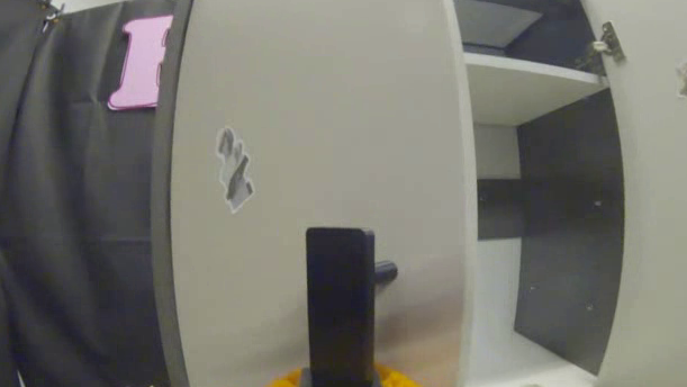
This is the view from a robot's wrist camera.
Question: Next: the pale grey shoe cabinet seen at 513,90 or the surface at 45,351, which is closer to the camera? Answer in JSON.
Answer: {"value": "pale grey shoe cabinet seen at 513,90"}

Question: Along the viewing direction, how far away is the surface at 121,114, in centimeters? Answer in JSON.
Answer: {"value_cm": 78.0}

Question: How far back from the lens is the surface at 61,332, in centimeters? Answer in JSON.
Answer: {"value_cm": 69.0}

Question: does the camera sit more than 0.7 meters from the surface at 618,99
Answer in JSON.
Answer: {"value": false}

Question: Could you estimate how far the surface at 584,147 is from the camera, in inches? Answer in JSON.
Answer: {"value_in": 17.2}

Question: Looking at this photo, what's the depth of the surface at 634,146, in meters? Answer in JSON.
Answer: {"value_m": 0.323}

